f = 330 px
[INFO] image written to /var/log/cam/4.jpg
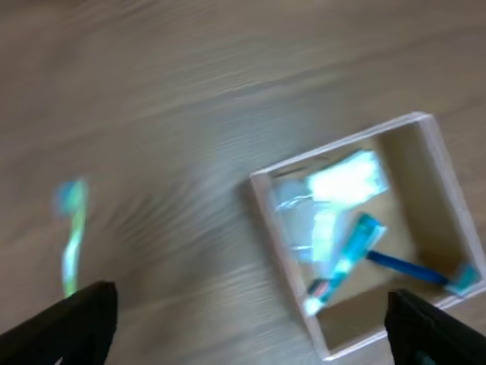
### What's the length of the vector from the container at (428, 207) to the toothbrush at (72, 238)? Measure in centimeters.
About 40.8 cm.

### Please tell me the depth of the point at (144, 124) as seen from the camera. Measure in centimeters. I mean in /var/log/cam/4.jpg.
About 39.9 cm.

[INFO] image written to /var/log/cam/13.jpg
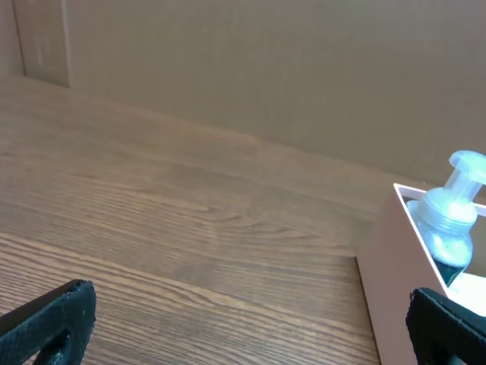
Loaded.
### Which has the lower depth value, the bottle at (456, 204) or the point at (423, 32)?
The bottle at (456, 204).

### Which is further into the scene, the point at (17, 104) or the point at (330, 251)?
The point at (17, 104).

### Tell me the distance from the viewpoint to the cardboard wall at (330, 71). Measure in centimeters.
About 53.2 cm.

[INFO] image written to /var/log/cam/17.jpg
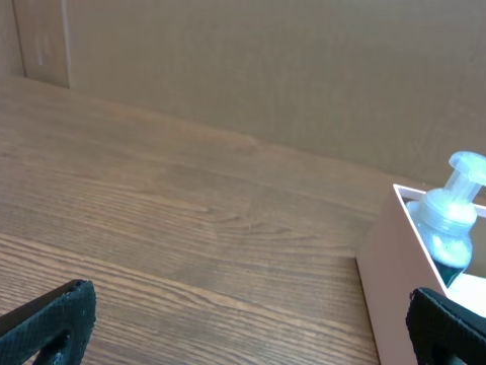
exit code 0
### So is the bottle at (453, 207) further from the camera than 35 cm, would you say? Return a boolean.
False

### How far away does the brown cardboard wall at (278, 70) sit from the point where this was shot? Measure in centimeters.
About 54.5 cm.

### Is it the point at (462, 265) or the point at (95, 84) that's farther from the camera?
The point at (95, 84).

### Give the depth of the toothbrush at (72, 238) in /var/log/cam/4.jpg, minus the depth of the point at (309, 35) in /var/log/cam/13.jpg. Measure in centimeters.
-13.2 cm.

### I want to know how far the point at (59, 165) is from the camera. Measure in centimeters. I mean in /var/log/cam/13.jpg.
About 42.2 cm.

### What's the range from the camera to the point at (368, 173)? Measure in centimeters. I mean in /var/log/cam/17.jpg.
About 58.3 cm.

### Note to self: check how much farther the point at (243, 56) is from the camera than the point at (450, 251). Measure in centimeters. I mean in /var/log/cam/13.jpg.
About 29.2 cm.

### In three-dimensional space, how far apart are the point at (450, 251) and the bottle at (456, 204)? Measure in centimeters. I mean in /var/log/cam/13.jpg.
About 3.7 cm.

